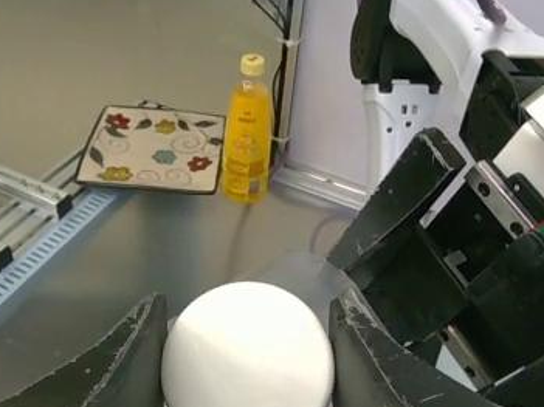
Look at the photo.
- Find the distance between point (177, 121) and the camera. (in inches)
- About 41.2 in from the camera.
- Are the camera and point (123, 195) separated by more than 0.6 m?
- yes
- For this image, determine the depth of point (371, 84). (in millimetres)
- 577 mm from the camera.
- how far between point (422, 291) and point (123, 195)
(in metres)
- I'd say 0.696 m.
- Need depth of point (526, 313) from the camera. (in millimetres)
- It's 238 mm away.
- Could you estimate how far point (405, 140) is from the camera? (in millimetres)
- It's 578 mm away.
